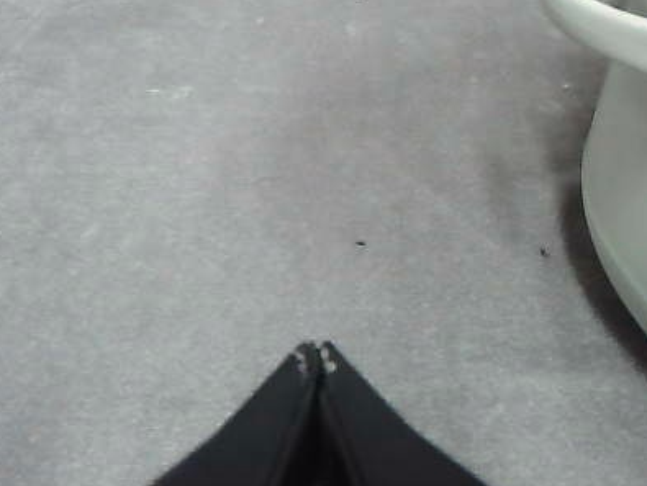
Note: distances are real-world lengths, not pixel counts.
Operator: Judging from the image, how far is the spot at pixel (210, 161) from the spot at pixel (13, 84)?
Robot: 141 mm
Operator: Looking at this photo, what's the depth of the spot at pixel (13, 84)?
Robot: 409 mm
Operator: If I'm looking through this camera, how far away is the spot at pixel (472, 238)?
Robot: 305 mm
